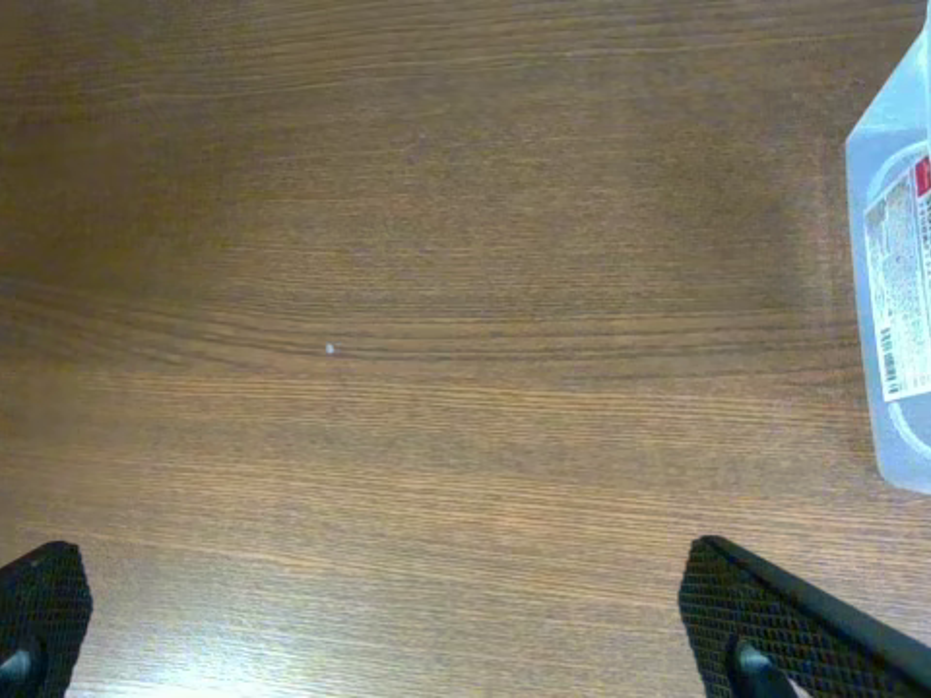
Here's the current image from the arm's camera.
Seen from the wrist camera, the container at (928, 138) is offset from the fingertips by 181mm right.
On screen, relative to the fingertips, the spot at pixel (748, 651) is lower.
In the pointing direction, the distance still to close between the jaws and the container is 147mm.
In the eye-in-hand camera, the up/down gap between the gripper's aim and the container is 44mm up.
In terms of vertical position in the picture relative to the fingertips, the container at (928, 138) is further up.
